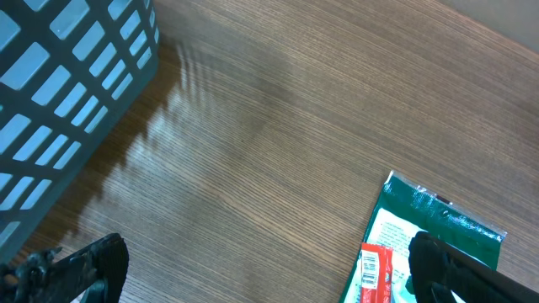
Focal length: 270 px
* **gripper lateral delta to the green package seen at (413, 210):** Right 0.154 meters
* **end effector tip to the red packet seen at (376, 268) distance:** 0.224 meters
* **axial distance tip to the green package seen at (413, 210):** 0.165 meters
